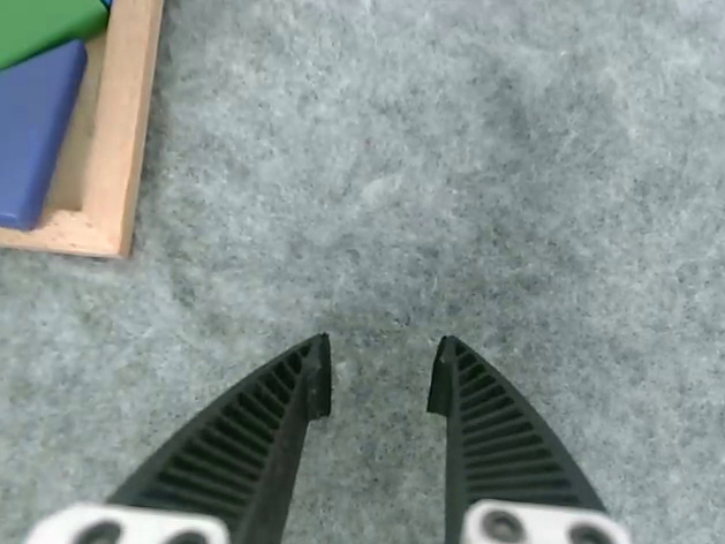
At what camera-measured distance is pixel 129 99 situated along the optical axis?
12.3cm

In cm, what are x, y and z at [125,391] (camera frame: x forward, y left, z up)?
(12.4, 5.6, -2.8)

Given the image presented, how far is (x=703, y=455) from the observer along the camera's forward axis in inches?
5.92

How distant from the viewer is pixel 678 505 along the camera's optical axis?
14.8cm

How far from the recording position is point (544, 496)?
0.082 metres

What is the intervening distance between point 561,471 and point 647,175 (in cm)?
10.6

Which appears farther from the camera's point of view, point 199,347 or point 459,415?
point 199,347

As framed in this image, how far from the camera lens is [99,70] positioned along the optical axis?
127 millimetres

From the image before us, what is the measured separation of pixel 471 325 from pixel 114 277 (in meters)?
0.092

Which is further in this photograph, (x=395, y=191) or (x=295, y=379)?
(x=395, y=191)

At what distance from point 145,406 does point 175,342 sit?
0.016 m

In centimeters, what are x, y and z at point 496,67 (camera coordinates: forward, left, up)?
(15.1, -3.8, 5.9)

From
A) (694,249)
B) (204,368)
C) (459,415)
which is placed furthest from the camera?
(694,249)

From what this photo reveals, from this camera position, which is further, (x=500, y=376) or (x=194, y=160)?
(x=194, y=160)

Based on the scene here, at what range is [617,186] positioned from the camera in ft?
0.508

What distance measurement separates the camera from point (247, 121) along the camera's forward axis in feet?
0.450

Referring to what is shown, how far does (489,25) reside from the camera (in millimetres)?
152

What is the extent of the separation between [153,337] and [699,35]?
183 millimetres

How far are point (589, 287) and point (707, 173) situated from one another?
0.053 m

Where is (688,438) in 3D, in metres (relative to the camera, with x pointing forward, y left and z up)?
(0.150, -0.092, -0.047)

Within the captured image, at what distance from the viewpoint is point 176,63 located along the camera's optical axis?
5.34 inches

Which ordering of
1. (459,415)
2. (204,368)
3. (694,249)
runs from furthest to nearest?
1. (694,249)
2. (204,368)
3. (459,415)

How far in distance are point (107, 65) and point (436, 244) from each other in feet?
0.305
